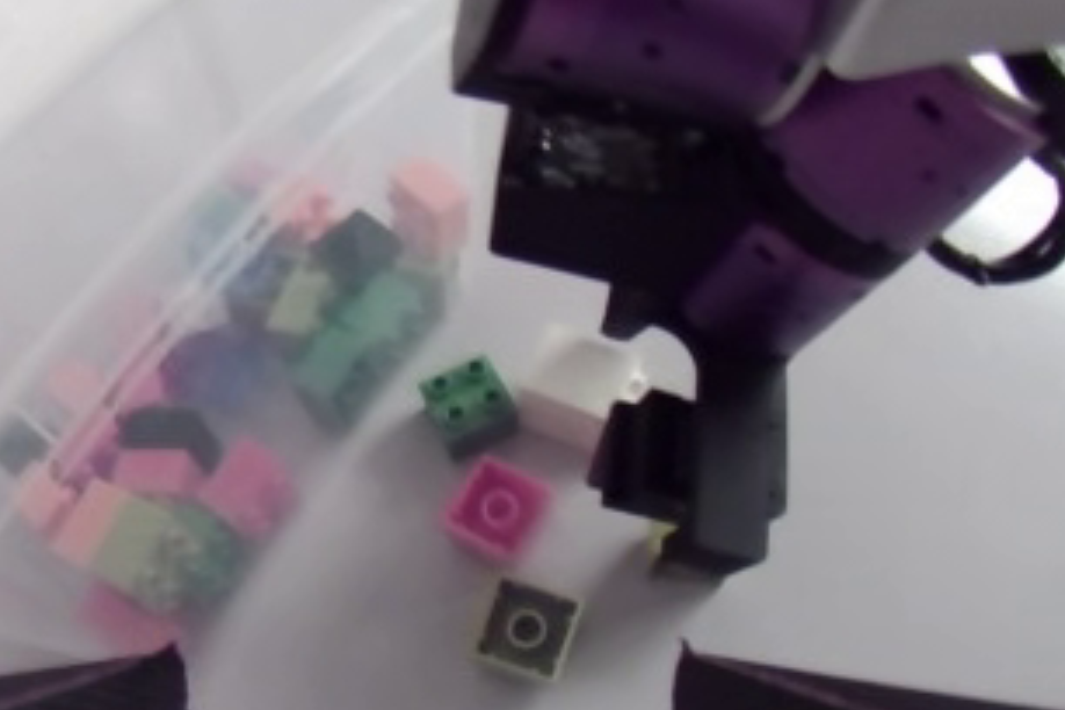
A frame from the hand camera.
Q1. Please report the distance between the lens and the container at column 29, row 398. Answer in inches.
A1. 6.0 inches

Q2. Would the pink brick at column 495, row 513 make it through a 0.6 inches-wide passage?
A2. Nope

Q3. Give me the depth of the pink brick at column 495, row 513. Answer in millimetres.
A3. 298 millimetres

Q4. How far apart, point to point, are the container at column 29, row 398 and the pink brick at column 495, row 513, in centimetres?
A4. 18.6 centimetres

